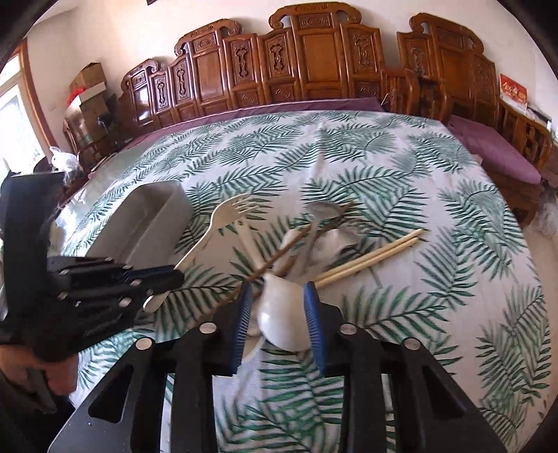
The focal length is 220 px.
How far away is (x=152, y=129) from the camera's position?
1.406 meters

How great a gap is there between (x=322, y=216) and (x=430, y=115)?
0.759 metres

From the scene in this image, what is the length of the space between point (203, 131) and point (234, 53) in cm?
86.4

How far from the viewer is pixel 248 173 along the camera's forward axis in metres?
0.357

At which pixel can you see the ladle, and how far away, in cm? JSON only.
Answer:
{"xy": [284, 314], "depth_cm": 16.0}

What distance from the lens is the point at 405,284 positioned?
17.8cm

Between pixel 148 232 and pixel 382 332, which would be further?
pixel 148 232

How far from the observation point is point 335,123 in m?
0.456

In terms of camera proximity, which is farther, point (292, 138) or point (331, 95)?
point (331, 95)

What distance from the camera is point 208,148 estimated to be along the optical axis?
18.84 inches

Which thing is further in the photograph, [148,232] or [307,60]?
[307,60]

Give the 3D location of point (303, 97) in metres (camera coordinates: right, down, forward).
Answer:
(0.146, -0.785, 1.032)

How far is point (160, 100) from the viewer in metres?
1.239

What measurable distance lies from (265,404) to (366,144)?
427mm

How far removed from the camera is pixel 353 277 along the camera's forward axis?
0.644 ft

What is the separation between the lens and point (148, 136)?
51.16 inches

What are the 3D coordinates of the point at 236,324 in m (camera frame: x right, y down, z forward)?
(-0.018, 0.038, 0.085)

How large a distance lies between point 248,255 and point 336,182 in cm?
16.6
